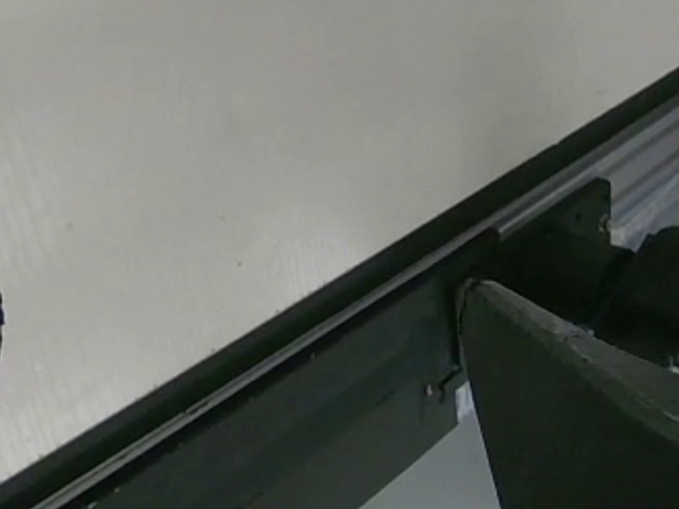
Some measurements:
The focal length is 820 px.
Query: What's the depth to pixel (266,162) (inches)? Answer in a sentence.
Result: The distance between the lens and pixel (266,162) is 16.2 in.
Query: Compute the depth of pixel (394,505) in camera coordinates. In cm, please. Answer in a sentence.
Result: The z-distance from the camera to pixel (394,505) is 57.5 cm.
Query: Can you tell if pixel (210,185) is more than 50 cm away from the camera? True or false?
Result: false
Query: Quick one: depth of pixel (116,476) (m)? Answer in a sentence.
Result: From the viewpoint of this photo, pixel (116,476) is 0.398 m away.
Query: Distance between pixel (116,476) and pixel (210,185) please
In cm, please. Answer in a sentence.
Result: As the crow flies, pixel (116,476) to pixel (210,185) is 15.1 cm.
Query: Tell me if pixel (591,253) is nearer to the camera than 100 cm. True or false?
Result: true
